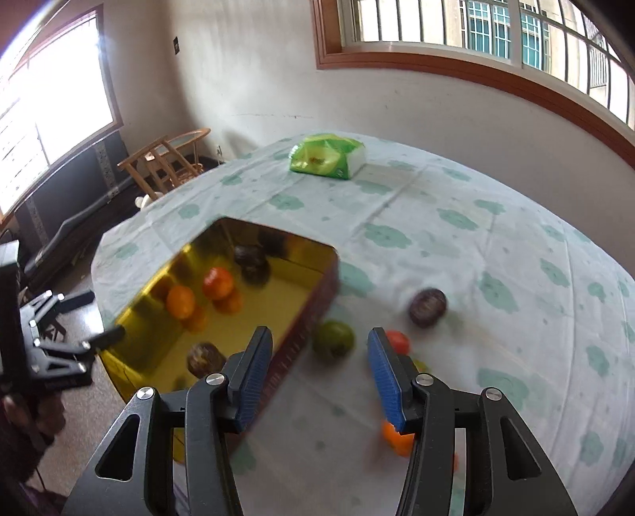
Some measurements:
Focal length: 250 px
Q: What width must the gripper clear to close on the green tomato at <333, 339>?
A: 3.5 cm.
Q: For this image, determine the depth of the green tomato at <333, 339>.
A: 19.3 cm.
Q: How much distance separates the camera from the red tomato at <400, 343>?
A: 18.9 cm.
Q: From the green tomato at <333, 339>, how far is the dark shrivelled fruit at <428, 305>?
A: 9.6 cm.
